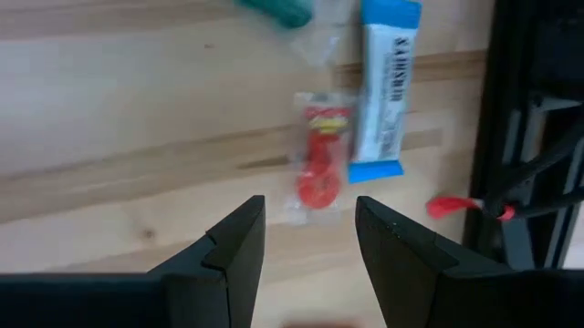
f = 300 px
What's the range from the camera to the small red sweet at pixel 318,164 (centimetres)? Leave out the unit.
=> 16.9
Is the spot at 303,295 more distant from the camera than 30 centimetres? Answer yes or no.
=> no
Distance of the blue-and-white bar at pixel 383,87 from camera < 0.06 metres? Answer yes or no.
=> no
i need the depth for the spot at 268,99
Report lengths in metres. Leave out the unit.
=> 0.151
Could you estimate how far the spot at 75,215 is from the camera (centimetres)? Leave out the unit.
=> 15.1
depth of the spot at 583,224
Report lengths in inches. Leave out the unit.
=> 8.7
